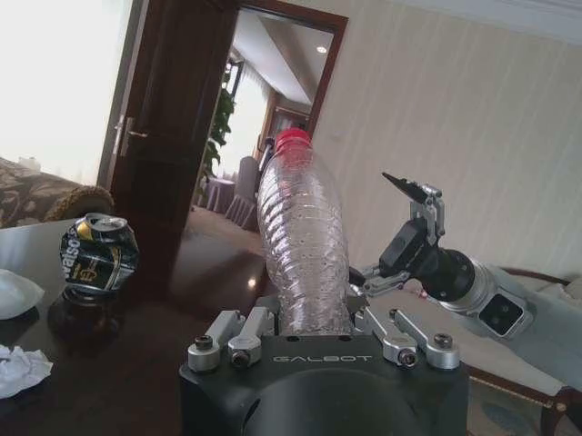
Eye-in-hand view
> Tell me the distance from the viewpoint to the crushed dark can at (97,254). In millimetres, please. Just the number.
470
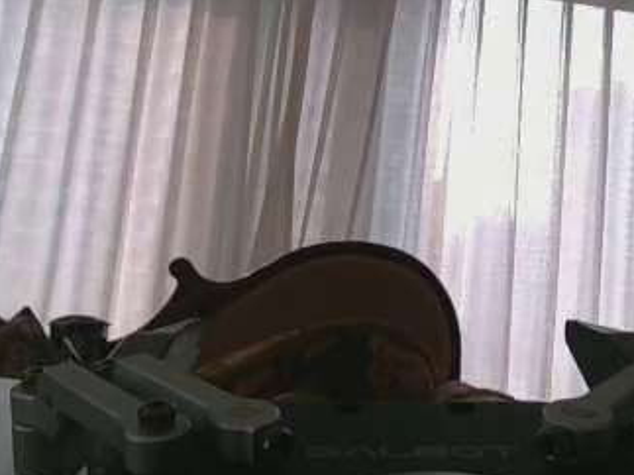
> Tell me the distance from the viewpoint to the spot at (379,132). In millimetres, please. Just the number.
2835
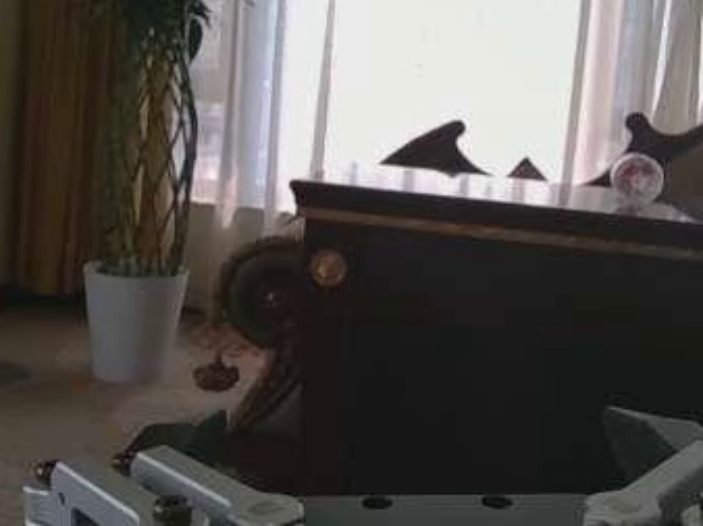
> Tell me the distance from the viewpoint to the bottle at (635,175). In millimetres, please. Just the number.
1067
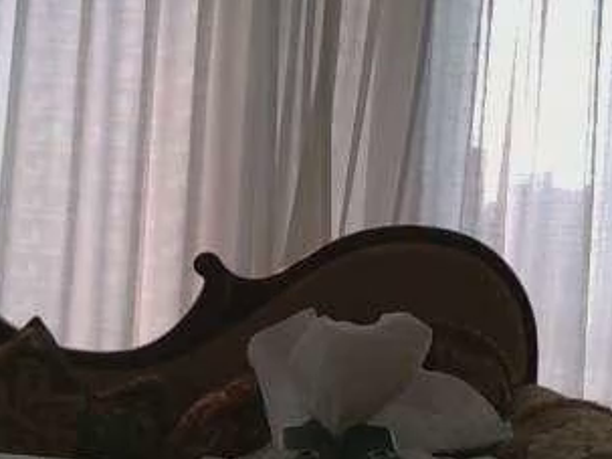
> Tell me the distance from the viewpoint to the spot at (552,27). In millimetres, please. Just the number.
2537
